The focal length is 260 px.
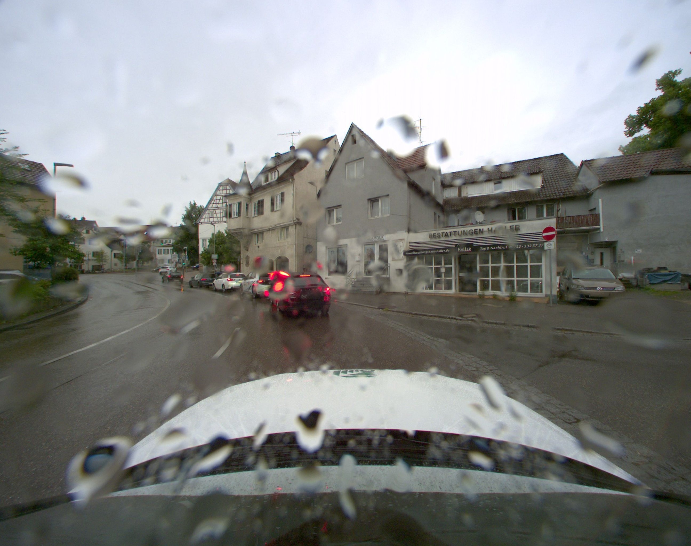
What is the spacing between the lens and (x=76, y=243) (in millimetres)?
13687

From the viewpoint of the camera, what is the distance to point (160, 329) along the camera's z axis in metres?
7.23

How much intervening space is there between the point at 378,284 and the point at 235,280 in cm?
1076

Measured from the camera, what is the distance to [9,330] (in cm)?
801

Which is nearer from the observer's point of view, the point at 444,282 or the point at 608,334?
the point at 608,334

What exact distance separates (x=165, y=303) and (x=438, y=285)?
1471cm

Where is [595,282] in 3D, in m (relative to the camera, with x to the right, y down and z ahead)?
(10.52, 0.47, 11.10)

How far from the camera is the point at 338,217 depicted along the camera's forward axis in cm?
1953

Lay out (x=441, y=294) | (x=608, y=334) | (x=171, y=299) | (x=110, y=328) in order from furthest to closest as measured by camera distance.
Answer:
(x=171, y=299)
(x=441, y=294)
(x=110, y=328)
(x=608, y=334)

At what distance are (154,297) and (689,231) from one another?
33.5 meters

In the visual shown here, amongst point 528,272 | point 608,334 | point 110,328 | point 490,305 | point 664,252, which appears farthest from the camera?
point 664,252

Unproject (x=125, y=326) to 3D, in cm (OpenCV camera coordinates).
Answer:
(-690, 166, 794)

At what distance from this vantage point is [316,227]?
20.1 metres

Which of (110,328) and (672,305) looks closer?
(110,328)

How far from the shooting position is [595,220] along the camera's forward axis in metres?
18.1

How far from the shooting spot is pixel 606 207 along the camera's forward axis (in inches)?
704

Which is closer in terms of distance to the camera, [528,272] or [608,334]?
[608,334]

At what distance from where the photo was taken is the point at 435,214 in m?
21.4

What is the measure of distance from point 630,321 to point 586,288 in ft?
12.4

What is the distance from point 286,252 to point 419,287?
1251cm

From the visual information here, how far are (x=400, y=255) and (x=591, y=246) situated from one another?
15.2 m

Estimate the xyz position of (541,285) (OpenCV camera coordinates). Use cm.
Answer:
(865, 62, 1174)

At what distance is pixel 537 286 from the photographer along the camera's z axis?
12159 mm
